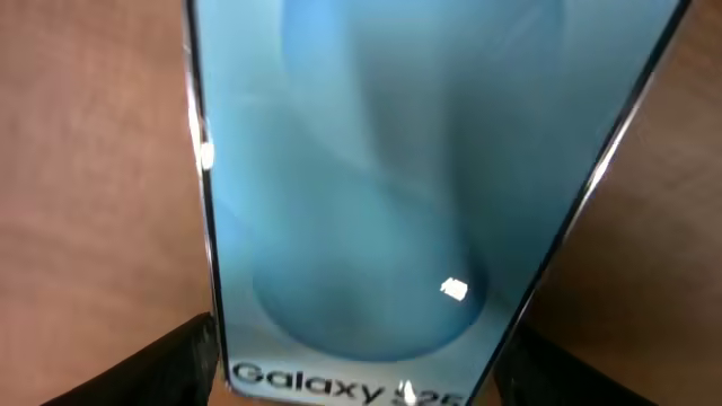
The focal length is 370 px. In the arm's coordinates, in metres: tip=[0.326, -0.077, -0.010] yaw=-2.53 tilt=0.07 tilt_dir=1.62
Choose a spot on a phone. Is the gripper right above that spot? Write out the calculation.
Phone: at (410, 123)
Going straight down, the gripper lands at: (358, 333)
Offset right in the image ≈ 0.008 m
Offset up in the image ≈ 0.059 m
Image right, in the arm's axes = (cos(yaw), sin(yaw)) = (cos(-2.53), sin(-2.53)) = (-0.819, -0.574)
Image up, in the arm's axes = (-sin(yaw), cos(yaw)) = (0.574, -0.819)
Move = offset right · image right + offset up · image up = 0.008 · (-0.819, -0.574) + 0.059 · (0.574, -0.819) = (0.027, -0.053) m
Target = tip + move = (0.326, -0.077) + (0.027, -0.053) = (0.353, -0.130) m
Length of the move = √(0.027² + (-0.053)²) = 0.059 m
Lined up (within 0.02 m)? 0.059 ≥ 0.02, so no
